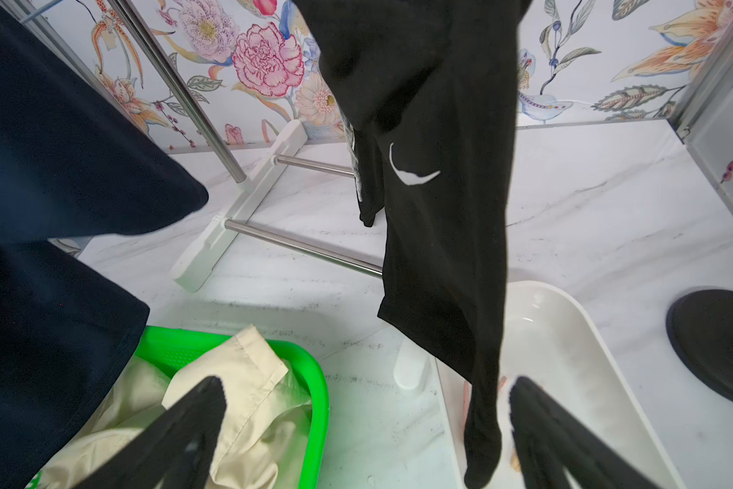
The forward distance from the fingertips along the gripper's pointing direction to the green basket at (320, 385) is 12.2cm.
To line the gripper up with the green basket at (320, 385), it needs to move 4.3cm to the left.
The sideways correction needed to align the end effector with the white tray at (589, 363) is 22.8cm to the right.
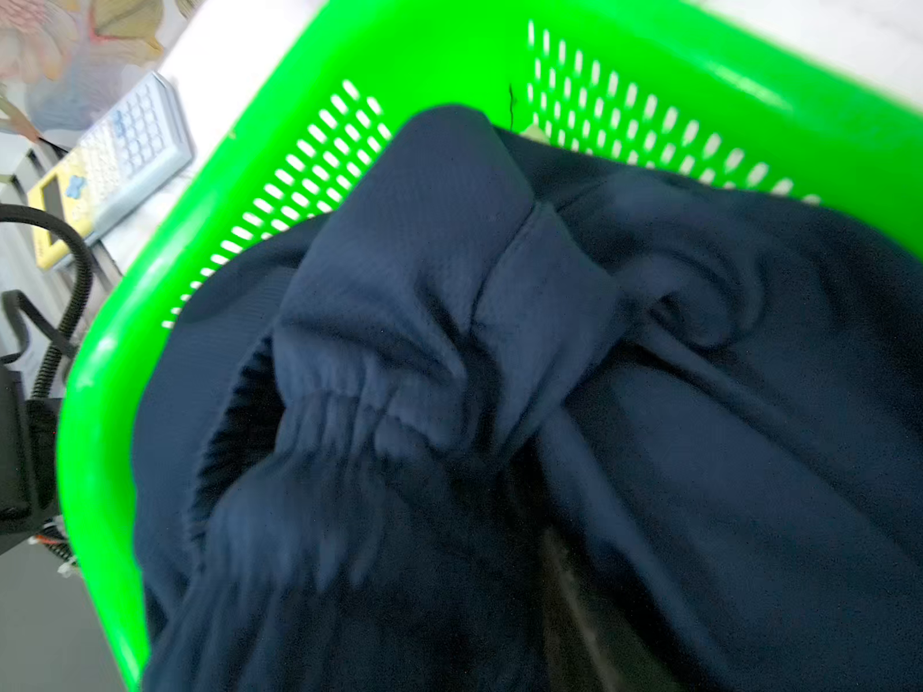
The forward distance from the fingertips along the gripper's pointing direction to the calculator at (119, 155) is 26.3cm.
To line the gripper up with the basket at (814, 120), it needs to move 8.5cm to the right.
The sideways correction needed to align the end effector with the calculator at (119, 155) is 26.6cm to the left.
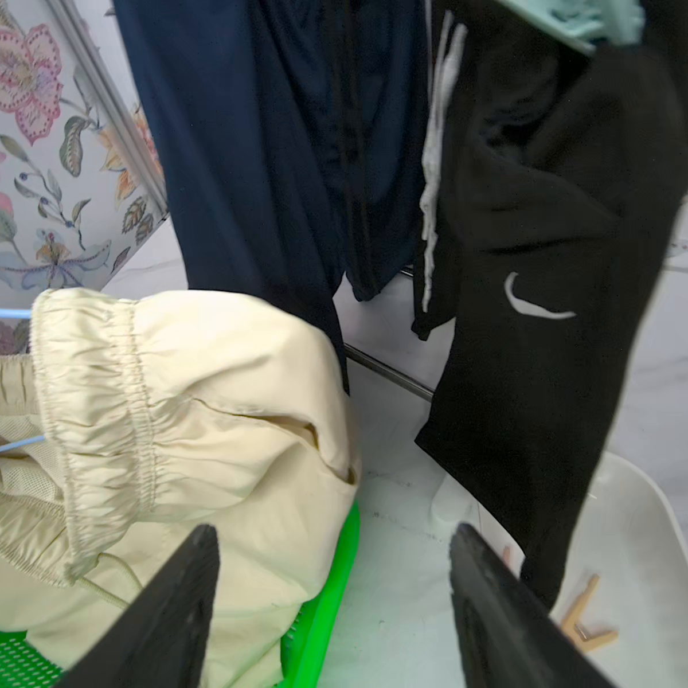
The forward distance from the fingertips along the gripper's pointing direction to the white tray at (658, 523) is 17.3cm.
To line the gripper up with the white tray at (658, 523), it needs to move 28.8cm to the right.
